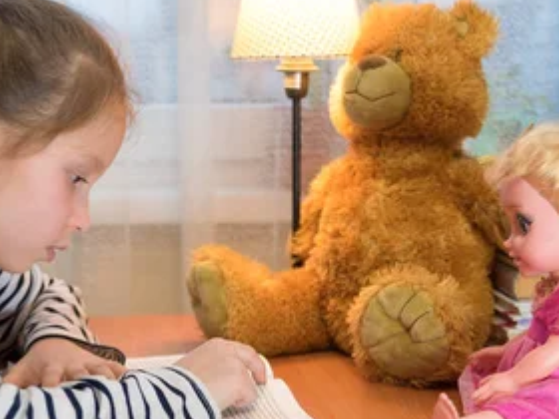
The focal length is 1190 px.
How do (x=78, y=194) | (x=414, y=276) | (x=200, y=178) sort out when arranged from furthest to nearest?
(x=200, y=178) → (x=414, y=276) → (x=78, y=194)

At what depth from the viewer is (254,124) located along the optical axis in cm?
182

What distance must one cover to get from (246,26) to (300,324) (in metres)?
0.40

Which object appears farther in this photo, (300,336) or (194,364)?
(300,336)

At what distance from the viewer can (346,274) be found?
53.8 inches

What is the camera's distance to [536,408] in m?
1.03

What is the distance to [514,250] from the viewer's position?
1127 mm

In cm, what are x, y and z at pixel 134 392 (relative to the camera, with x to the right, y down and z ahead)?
(-12, 15, 96)

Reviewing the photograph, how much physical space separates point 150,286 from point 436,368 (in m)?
0.74

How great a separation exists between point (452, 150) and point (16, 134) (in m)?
0.56

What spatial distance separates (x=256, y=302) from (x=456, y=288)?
0.80ft

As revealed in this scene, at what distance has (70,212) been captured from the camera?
40.7 inches

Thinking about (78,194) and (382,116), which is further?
(382,116)

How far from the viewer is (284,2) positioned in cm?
149

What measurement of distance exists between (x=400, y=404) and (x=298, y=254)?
347 mm

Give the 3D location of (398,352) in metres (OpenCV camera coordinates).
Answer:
(0.12, 0.14, 1.20)

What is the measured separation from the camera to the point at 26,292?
51.7 inches

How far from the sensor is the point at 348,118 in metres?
1.38

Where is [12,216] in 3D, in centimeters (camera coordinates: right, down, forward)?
(-23, 1, 102)

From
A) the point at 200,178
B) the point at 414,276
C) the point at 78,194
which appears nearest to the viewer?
the point at 78,194

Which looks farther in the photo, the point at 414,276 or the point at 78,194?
the point at 414,276

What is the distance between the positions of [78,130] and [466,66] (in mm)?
504

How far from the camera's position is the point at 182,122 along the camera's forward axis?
5.84 feet
